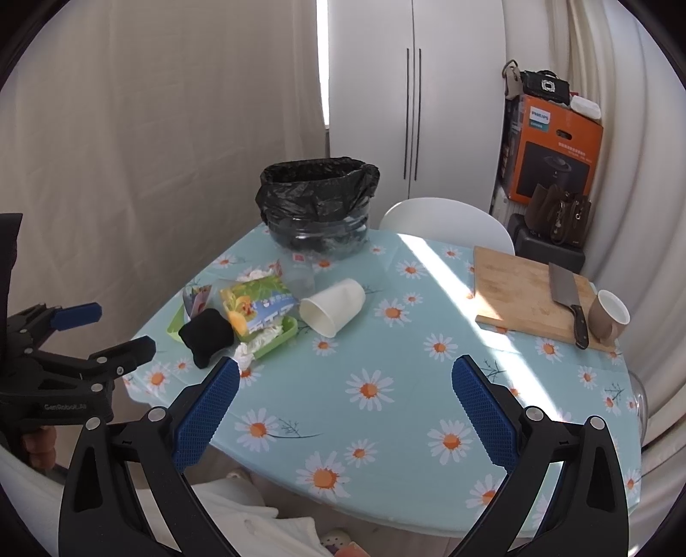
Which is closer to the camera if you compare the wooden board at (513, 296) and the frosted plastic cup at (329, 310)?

It's the frosted plastic cup.

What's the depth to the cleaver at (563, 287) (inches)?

About 17.6 in.

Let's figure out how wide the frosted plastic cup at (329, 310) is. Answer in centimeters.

That'd be about 6.1 cm.

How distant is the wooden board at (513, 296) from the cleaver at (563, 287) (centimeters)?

I get 17.0 cm.

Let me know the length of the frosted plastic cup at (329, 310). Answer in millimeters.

103 mm, roughly.

